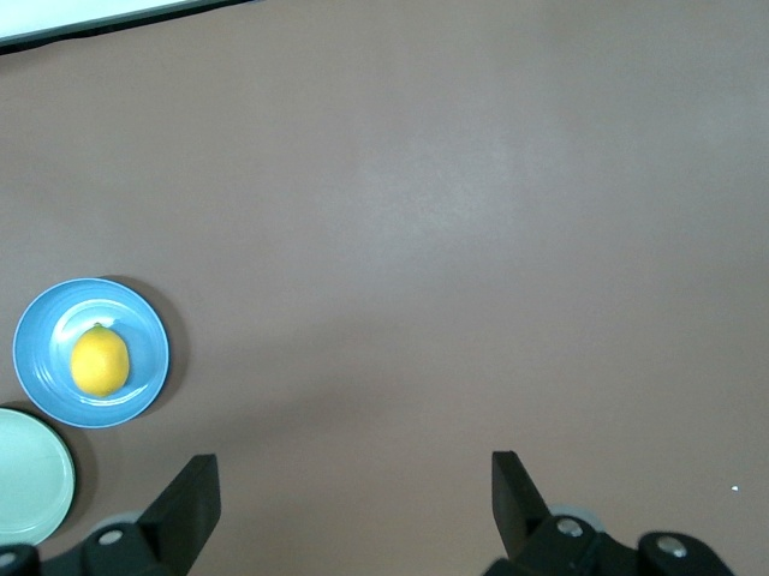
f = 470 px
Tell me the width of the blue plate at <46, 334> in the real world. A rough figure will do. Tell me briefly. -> Around 0.20 meters across.
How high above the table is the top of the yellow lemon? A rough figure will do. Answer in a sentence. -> It reaches 0.06 meters.
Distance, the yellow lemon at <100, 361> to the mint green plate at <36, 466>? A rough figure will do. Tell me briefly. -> Around 0.19 meters, point to point.
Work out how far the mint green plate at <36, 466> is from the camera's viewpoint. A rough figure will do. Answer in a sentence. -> The mint green plate at <36, 466> sits about 0.61 meters away.
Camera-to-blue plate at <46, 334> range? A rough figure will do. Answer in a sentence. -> I'd estimate 0.61 meters.
